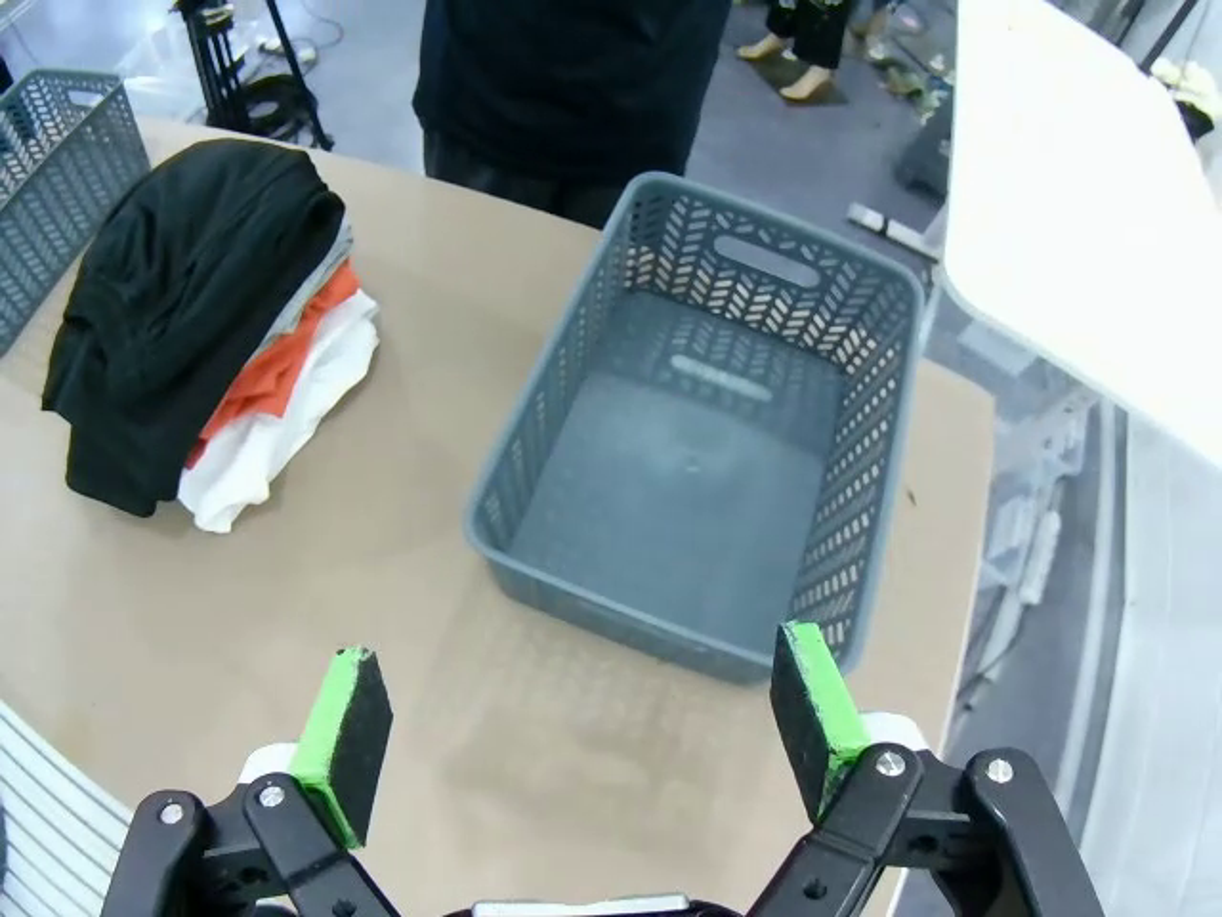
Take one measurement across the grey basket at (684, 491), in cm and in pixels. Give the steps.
Real span ≈ 22.0 cm
Opposite edges: (536, 365), (891, 502)
Span in the image = √((891 − 536)² + (502 − 365)²) = 381 px
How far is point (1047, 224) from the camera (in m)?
0.71
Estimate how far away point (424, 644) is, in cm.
44.6
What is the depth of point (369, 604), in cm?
45.2
